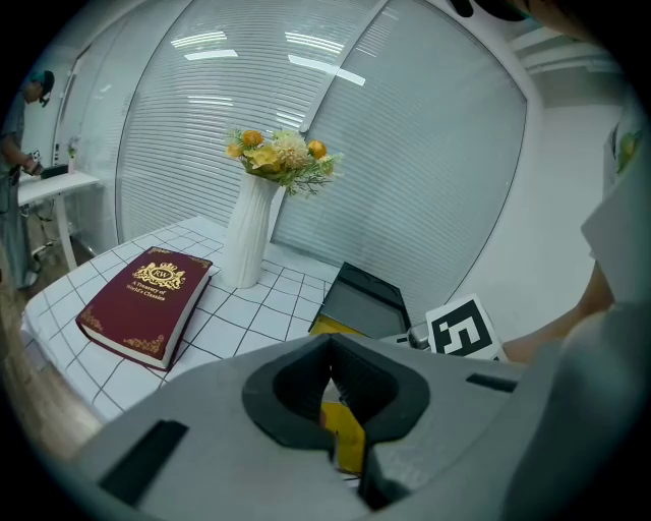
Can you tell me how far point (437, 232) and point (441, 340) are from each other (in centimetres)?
69.3

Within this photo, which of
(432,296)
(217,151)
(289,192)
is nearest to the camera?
(289,192)

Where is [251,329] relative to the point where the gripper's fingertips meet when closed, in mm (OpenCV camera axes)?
(-142, 71, 135)

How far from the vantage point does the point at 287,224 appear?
59.8 cm

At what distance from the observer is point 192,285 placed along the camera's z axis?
0.211 m

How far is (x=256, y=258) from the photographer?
31.0 centimetres

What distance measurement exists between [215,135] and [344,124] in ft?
1.660

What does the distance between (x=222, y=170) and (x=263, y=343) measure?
635 millimetres

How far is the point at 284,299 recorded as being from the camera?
349 mm

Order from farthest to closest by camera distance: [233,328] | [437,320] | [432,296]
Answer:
[432,296] > [233,328] > [437,320]

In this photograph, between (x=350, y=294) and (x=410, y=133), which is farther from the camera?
(x=410, y=133)

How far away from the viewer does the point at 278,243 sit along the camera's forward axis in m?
0.620

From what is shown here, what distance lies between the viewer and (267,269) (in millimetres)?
428

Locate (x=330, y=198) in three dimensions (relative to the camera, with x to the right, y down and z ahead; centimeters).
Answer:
(1.3, -23.4, 56.6)

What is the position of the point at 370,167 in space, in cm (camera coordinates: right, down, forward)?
(16.8, -35.2, 52.1)

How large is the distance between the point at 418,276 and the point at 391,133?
66.4 cm

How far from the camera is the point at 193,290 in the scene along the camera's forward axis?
0.205 metres

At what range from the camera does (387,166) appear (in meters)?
0.520

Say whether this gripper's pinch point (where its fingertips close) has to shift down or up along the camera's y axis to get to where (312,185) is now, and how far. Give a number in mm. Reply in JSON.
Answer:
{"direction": "up", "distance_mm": 204}

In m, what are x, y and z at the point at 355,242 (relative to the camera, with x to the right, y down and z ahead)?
(0.122, -0.072, 0.639)

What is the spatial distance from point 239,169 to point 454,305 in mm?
713

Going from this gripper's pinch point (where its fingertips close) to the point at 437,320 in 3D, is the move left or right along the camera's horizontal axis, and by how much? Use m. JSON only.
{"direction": "right", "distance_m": 0.111}

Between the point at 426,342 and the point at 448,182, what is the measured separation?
2.421 ft

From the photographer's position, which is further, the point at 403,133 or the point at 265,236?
the point at 403,133

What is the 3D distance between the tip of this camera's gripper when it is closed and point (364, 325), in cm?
21.2

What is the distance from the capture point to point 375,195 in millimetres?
566

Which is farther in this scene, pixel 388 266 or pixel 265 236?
pixel 388 266
